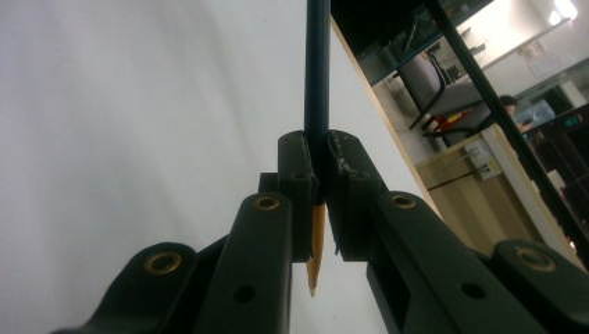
Q1. depth from camera for the spot at (410, 85)
(in feet) Format: JSON
A1. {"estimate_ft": 11}

Q2. Say which is nearer to the lens: the spot at (389, 88) or the spot at (195, 220). Format: JSON
A2. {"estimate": "spot at (195, 220)"}

Q3. Is the spot at (395, 31) farther from the camera than the spot at (239, 32)? Format: JSON
A3. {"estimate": true}

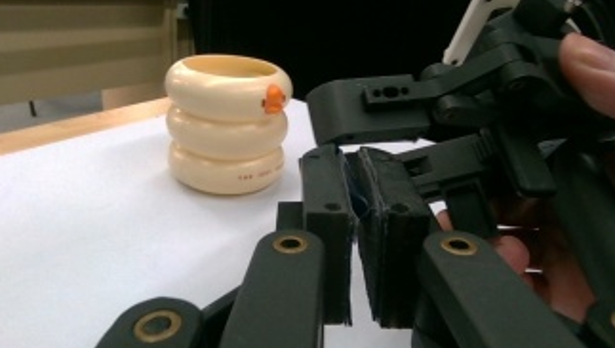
Q4. depth from camera for the spot at (2, 0)
(in feet) Format: JSON
A4. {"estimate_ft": 4}

Q5. Say which is nearer to the lens: the spot at (21, 78) or the spot at (128, 257). Format: JSON
A5. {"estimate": "spot at (128, 257)"}

Q6. Is the spot at (168, 227) farther from the camera than the spot at (419, 107)? Format: JSON
A6. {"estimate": true}

